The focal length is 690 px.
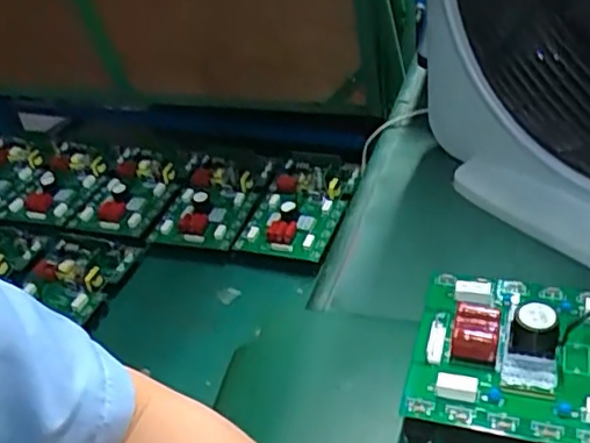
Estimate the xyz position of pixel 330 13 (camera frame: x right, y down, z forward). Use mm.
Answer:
(45, -266, 872)

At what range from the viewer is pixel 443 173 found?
60.9cm

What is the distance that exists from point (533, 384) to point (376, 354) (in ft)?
0.369

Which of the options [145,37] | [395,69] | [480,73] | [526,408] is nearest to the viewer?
[526,408]

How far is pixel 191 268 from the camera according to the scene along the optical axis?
90.7 cm

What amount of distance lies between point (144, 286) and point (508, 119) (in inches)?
21.52

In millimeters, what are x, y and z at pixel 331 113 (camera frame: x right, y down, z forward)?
(53, -156, 985)

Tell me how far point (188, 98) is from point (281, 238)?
35.1 cm

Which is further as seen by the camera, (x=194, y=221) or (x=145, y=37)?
(x=145, y=37)

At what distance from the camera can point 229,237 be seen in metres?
0.927

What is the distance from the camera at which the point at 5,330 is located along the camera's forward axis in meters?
0.314

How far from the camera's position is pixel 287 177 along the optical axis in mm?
1012

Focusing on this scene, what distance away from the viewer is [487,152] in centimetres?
58.6

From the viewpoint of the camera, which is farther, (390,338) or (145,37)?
(145,37)

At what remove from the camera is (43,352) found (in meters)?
0.332

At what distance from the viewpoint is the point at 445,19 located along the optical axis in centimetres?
54.9

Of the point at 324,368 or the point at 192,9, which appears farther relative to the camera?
the point at 192,9

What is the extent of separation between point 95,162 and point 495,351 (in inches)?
31.97

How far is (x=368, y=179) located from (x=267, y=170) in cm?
42.3

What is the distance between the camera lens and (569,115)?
49.6cm

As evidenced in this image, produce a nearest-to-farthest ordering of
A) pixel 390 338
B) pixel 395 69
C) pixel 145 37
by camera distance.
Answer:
pixel 390 338 → pixel 395 69 → pixel 145 37

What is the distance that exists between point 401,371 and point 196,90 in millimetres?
743

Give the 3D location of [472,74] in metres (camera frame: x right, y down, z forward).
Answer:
(0.143, -0.119, 0.552)
